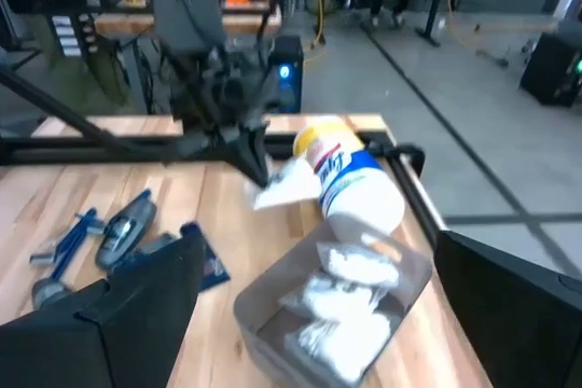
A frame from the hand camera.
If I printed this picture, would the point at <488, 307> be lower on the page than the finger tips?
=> Yes.
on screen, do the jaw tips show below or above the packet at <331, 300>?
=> The jaw tips appear above the packet at <331, 300> in the image.
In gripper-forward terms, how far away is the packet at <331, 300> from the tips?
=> 8.5 in in the pointing direction.
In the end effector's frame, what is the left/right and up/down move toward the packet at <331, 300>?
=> Shift 1.1 in right and 7.3 in down.
